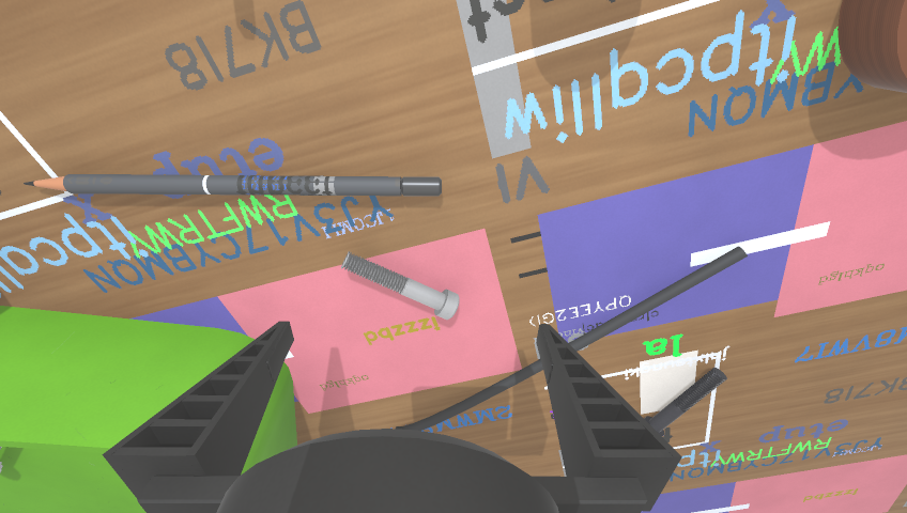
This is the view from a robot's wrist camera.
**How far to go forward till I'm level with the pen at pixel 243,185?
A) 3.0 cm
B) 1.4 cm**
A)

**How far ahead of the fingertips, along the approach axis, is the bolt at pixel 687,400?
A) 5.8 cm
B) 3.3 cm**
B)

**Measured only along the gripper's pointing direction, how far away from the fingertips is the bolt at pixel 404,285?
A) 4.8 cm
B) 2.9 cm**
B)

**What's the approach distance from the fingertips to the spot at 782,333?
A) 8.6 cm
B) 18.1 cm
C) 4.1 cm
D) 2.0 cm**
C)

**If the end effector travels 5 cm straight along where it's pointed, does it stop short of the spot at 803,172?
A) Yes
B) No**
B)

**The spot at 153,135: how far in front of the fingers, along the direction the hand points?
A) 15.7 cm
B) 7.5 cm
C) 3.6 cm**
C)

